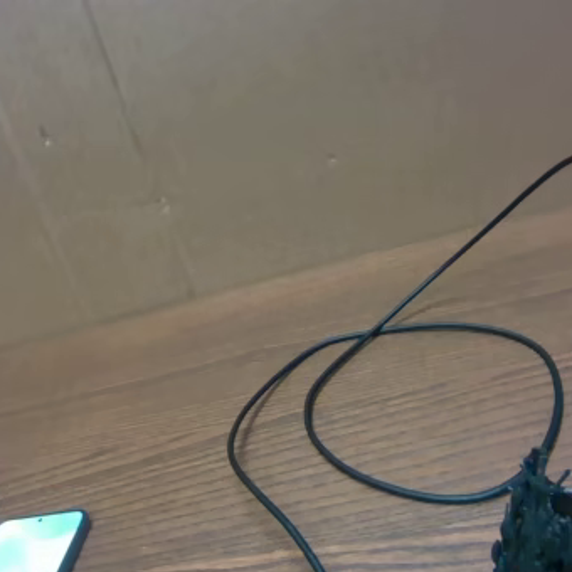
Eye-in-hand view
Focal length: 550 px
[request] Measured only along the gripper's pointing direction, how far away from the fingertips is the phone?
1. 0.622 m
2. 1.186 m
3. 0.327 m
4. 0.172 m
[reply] 4. 0.172 m
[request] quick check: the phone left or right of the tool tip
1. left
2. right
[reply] 1. left
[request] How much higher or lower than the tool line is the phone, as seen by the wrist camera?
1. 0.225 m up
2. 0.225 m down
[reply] 2. 0.225 m down
